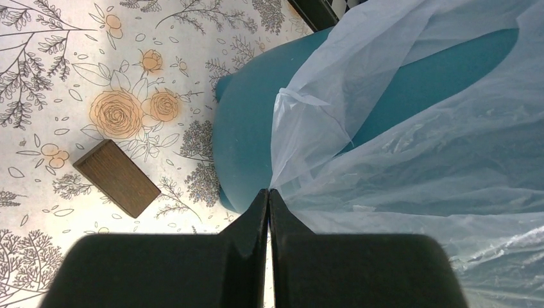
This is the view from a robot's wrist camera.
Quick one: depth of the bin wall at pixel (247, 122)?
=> 22.0 centimetres.
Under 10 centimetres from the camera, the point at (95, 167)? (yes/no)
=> No.
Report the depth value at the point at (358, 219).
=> 14.8 centimetres.
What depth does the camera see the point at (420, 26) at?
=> 13.9 centimetres.
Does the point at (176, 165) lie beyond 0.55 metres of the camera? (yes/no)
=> No.
